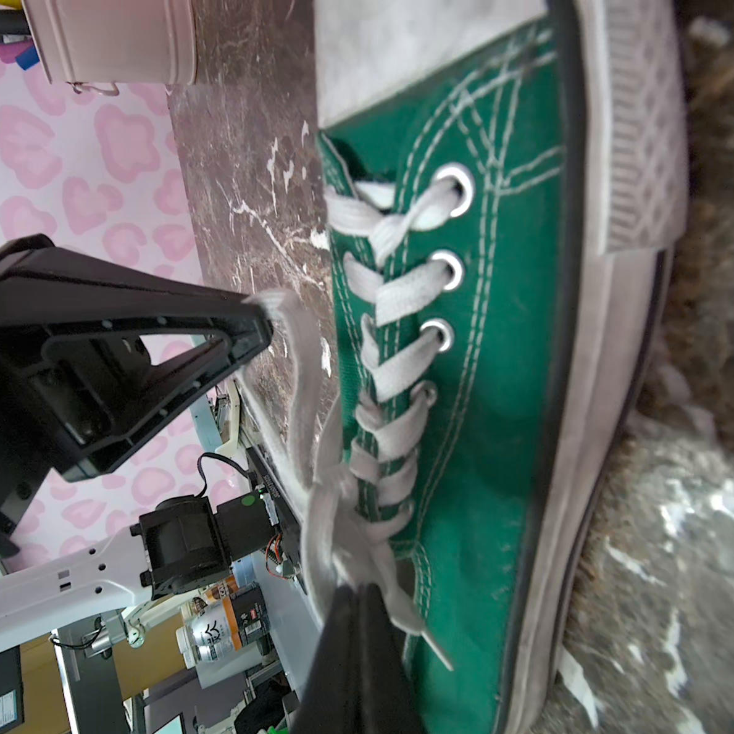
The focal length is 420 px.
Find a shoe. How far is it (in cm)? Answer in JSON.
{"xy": [504, 150], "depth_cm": 7.6}
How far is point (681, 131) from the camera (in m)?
0.07
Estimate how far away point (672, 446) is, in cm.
9.3
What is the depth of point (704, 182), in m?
0.08
